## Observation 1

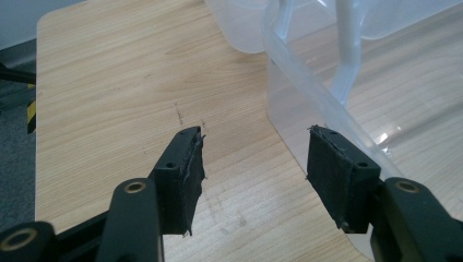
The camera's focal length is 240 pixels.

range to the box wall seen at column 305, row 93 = 135 mm.
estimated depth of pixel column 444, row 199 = 185 mm.
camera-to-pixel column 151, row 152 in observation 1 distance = 231 mm.
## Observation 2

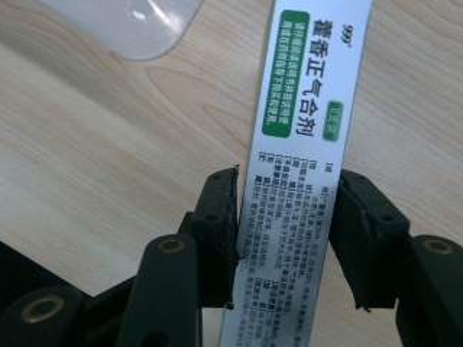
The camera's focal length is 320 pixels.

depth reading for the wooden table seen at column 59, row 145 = 192 mm.
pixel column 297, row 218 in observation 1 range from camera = 189 mm.
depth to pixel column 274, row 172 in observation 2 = 89 mm.
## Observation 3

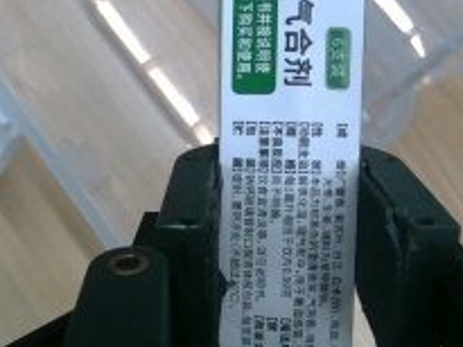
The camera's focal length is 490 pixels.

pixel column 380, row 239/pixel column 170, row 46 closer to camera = Pixel column 380, row 239.
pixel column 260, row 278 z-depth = 99 mm.
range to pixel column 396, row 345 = 79 mm.
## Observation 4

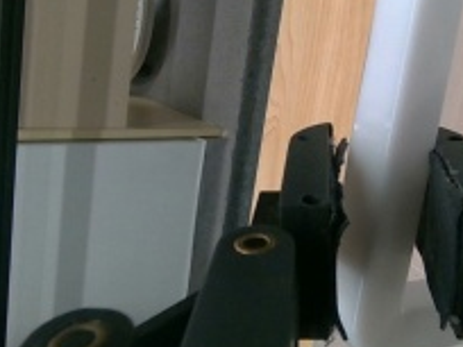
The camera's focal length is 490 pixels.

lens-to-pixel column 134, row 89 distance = 2134 mm.
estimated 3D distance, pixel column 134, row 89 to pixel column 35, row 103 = 824 mm.
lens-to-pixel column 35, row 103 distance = 1333 mm.
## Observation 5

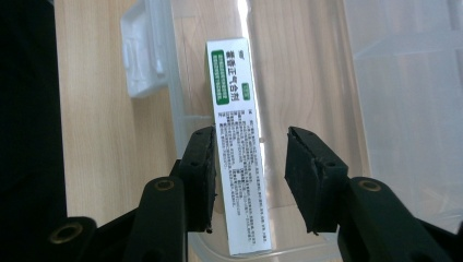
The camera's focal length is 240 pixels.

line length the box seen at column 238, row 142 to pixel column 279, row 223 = 138 mm.
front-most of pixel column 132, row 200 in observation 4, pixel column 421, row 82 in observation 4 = Pixel column 421, row 82 in observation 4.
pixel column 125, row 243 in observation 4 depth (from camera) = 1560 mm.
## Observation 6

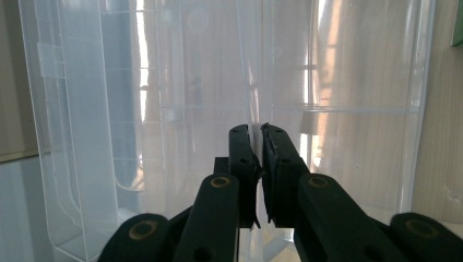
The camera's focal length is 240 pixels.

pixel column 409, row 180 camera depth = 238 mm.
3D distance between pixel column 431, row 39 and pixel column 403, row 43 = 21 mm.
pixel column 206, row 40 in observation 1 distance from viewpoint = 303 mm.
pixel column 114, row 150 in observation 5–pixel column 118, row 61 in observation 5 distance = 90 mm.
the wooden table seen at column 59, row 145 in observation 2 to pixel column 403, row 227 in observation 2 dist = 188 mm.
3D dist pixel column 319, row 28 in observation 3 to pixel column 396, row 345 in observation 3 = 58 mm.
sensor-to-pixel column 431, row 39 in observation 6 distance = 212 mm.
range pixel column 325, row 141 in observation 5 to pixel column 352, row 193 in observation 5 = 202 mm.
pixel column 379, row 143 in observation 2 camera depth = 179 mm.
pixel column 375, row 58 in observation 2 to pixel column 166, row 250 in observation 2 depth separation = 106 mm.
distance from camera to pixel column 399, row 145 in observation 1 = 210 mm.
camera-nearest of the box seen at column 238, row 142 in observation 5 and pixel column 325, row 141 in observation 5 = The box seen at column 238, row 142 in observation 5.
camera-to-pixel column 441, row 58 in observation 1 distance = 255 mm.
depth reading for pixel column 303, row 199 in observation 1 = 196 mm.
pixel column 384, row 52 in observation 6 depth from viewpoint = 231 mm.
